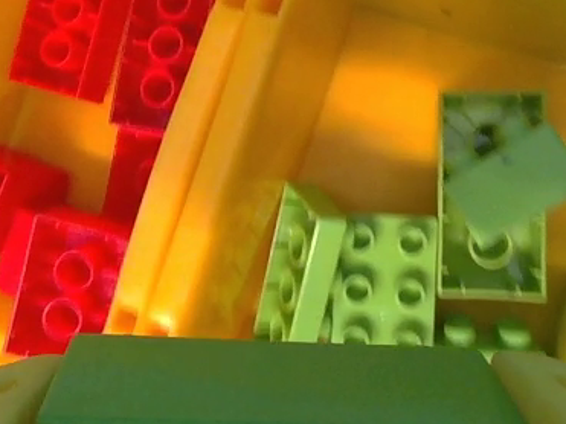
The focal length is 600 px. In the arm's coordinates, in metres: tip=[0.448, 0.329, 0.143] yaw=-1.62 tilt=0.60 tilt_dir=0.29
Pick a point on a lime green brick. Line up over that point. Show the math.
Lime green brick: pixel (308, 231)
Spot straight below the gripper: (281, 383)
Offset right in the picture: about -0.010 m (as if seen from straight overhead; perspective puts the point's pixel right of the landing spot)
Offset up in the picture: about 0.023 m
Picture right, in the arm's axes = (cos(yaw), sin(yaw)) = (cos(-1.62), sin(-1.62)) = (-0.049, -0.999)
Picture up, in the arm's axes = (-sin(yaw), cos(yaw)) = (0.999, -0.049)
Move = offset right * picture right + offset up * picture up = -0.010 * (-0.049, -0.999) + 0.023 * (0.999, -0.049) = (0.023, 0.009) m
Goal = tip + move = (0.448, 0.329) + (0.023, 0.009) = (0.471, 0.338) m
Distance to move = sqrt(0.023^2 + 0.009^2) = 0.025 m
Lined up before the move (within 0.02 m)? 0.025 >= 0.02, so no
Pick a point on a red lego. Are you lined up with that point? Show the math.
Red lego: pixel (75, 19)
Spot straight below the gripper: (281, 383)
Offset right in the picture: about -0.099 m
Offset up in the picture: about 0.101 m
Picture right, in the arm's axes = (cos(yaw), sin(yaw)) = (cos(-1.62), sin(-1.62)) = (-0.049, -0.999)
Picture up, in the arm's axes = (-sin(yaw), cos(yaw)) = (0.999, -0.049)
Move = offset right * picture right + offset up * picture up = -0.099 * (-0.049, -0.999) + 0.101 * (0.999, -0.049) = (0.106, 0.094) m
Goal = tip + move = (0.448, 0.329) + (0.106, 0.094) = (0.554, 0.423) m
Distance to move = sqrt(0.106^2 + 0.094^2) = 0.142 m
Lined up (within 0.02 m)? 0.142 >= 0.02, so no
